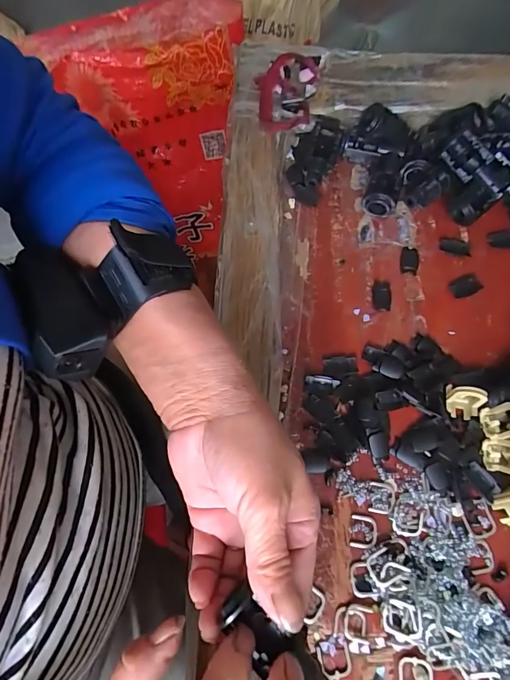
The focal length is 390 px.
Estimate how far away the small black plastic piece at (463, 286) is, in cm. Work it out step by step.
Edges: (450, 293), (479, 279)
True size ≈ 2.5 cm
Size in pixels = √((479 − 450)² + (293 − 279)²) = 32 px
Depth = focal length × true size / size in pixels = 390 × 2.5 / 32 = 30.5 cm
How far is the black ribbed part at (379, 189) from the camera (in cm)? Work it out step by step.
Edges: (389, 153), (377, 217)
True size ≈ 5.4 cm
Size in pixels = √((389 − 377)² + (217 − 153)²) = 65 px
Depth = focal length × true size / size in pixels = 390 × 5.4 / 65 = 32.4 cm
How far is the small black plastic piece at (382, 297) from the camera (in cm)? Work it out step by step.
Edges: (381, 280), (381, 311)
True size ≈ 2.3 cm
Size in pixels = 311 − 280 = 31 px
Depth = focal length × true size / size in pixels = 390 × 2.3 / 31 = 28.9 cm
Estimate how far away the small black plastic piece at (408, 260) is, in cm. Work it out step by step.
Edges: (408, 247), (408, 273)
True size ≈ 2.1 cm
Size in pixels = 273 − 247 = 26 px
Depth = focal length × true size / size in pixels = 390 × 2.1 / 26 = 31.5 cm
